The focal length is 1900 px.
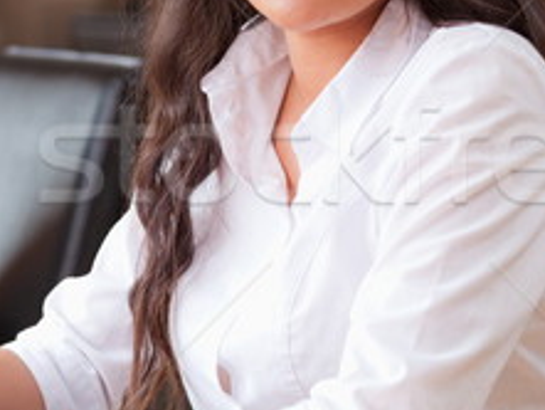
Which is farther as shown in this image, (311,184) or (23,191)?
(23,191)

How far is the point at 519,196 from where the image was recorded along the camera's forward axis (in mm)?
1164

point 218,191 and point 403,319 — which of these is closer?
point 403,319

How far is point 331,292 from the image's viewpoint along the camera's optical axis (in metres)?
1.25

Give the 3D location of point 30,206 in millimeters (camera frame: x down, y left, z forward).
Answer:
(1, 251, 2001)

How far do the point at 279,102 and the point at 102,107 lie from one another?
1.68 ft

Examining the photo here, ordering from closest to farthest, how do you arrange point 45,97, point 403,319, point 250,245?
point 403,319 < point 250,245 < point 45,97

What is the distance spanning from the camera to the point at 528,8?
1271 mm

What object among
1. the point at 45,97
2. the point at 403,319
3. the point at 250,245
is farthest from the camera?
the point at 45,97

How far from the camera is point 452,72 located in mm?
1211

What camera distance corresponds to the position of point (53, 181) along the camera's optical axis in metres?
1.95

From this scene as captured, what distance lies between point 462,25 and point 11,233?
917mm

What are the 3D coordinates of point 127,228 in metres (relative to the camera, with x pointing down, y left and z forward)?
(0.02, 0.11, 1.44)

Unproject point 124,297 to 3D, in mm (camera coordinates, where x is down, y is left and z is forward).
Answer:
(69, 110, 1435)

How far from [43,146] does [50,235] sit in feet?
0.30

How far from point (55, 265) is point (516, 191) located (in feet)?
2.85

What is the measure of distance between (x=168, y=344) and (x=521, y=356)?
309 millimetres

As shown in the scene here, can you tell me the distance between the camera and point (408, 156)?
3.93 feet

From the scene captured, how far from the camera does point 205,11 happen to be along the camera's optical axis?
1467 millimetres

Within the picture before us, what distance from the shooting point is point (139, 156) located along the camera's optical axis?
1448 millimetres

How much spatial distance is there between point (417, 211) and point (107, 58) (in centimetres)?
86

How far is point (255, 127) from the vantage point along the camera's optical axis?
1.38 m

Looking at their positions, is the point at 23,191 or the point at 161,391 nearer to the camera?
the point at 161,391
